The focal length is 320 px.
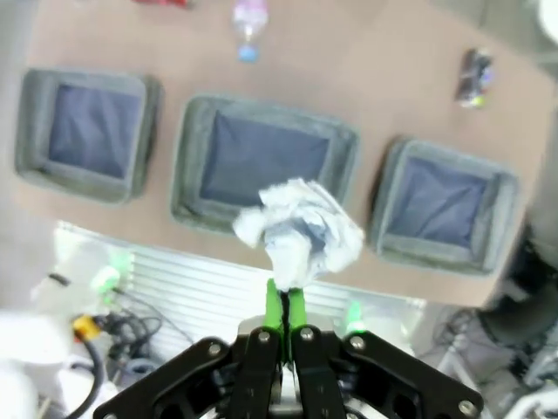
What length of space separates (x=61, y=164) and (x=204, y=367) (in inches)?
25.31

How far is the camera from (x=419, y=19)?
0.48 metres

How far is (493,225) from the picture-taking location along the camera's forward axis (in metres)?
0.55

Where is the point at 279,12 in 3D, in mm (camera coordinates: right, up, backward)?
(2, 359, -482)

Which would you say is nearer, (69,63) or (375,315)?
(69,63)

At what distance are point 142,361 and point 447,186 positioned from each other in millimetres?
940

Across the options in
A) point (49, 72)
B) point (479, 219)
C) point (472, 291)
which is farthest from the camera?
point (472, 291)

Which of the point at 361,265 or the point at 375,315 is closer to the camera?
the point at 361,265

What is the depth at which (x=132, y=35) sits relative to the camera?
19.06 inches

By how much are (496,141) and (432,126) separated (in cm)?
16.8

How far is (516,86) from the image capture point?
515 mm

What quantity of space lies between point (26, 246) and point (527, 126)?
8.100 ft

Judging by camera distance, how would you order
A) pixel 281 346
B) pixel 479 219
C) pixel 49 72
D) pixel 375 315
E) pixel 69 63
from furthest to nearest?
pixel 375 315 > pixel 479 219 > pixel 69 63 > pixel 49 72 > pixel 281 346

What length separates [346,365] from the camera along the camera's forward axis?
0.10m

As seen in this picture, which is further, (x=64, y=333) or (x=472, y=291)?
(x=472, y=291)

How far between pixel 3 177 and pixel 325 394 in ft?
7.37

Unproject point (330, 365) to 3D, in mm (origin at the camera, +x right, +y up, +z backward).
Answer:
(17, -49, -99)

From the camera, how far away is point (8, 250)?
1613 millimetres

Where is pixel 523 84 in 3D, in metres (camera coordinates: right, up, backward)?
(0.544, 0.295, -0.512)

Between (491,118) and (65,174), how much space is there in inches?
34.95

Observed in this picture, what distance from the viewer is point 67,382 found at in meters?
0.79

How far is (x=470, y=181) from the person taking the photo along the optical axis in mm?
573

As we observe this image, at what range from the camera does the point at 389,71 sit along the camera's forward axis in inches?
20.32
